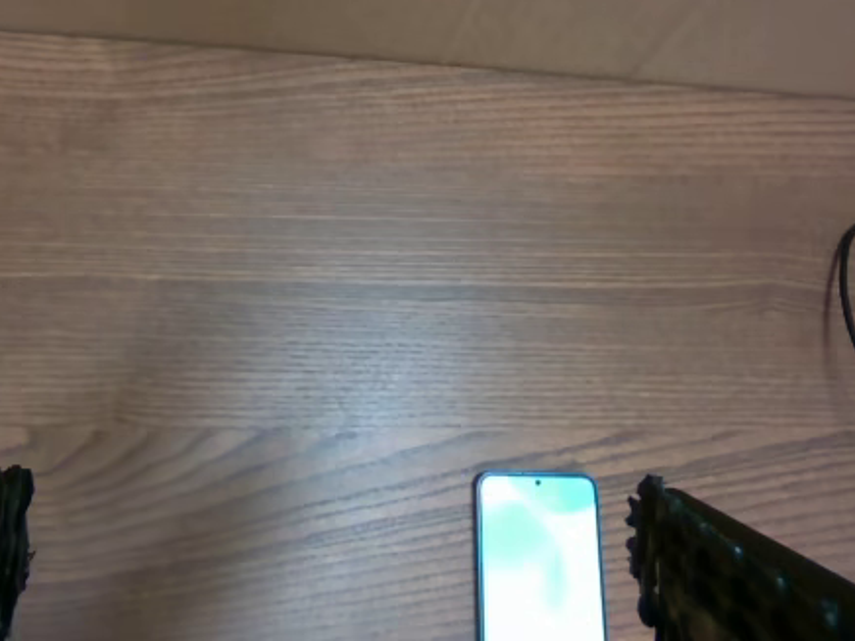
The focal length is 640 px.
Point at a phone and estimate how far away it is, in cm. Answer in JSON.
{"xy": [538, 512], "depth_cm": 37.9}
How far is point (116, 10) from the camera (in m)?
0.403
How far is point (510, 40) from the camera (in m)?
0.434
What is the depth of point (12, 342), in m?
0.371
